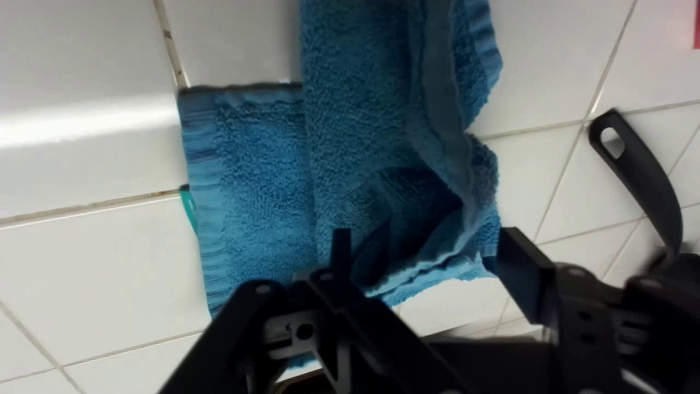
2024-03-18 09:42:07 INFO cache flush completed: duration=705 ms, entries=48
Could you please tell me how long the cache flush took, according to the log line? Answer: The cache flush took 705 ms.
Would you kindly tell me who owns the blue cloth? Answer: I can't tell who owns the blue cloth from a photo.
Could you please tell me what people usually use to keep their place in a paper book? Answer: A bookmark
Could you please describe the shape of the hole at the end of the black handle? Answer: The hole is a rounded, elongated oval.
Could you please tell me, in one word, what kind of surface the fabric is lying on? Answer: Tiles
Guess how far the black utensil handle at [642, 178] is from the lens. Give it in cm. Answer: The black utensil handle at [642, 178] sits about 26.1 cm away.
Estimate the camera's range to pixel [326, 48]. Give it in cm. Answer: Depth: 15.7 cm.
